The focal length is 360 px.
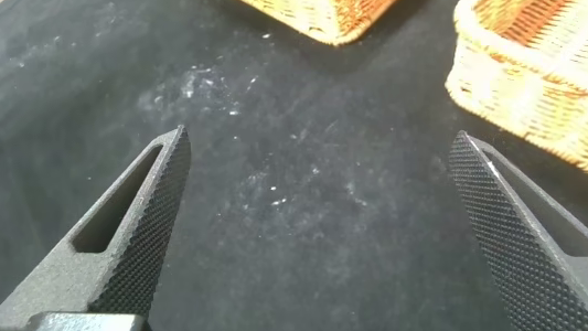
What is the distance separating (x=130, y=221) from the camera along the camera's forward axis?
0.087 m

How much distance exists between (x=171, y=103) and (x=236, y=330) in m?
0.221

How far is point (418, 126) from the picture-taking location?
0.263 m

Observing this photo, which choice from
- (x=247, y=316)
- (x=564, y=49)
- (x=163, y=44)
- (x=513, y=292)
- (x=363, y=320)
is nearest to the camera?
(x=513, y=292)

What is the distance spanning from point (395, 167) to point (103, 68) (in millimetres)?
349

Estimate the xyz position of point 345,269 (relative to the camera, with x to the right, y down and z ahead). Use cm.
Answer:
(3.3, 6.7, 23.0)

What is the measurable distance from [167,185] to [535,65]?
7.67 inches

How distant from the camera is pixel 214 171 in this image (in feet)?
0.975

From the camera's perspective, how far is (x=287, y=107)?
0.306 m

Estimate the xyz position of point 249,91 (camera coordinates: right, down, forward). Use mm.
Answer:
(-40, -68, 327)

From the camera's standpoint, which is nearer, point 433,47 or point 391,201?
point 391,201

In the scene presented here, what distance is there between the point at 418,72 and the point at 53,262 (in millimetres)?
274

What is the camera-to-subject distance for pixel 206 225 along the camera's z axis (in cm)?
27.5

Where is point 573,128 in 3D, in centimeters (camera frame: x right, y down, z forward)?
(15.9, -2.1, 20.2)

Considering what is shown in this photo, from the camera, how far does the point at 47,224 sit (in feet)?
1.054

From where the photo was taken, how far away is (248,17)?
377mm

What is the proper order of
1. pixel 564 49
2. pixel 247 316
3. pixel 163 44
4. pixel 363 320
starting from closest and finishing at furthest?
pixel 363 320 → pixel 247 316 → pixel 564 49 → pixel 163 44

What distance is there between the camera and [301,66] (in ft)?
1.060

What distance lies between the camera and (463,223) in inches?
8.78

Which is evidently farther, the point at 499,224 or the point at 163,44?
the point at 163,44

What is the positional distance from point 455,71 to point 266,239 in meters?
0.184

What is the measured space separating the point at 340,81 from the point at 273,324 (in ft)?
0.641

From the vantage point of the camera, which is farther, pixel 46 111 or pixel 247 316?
pixel 46 111
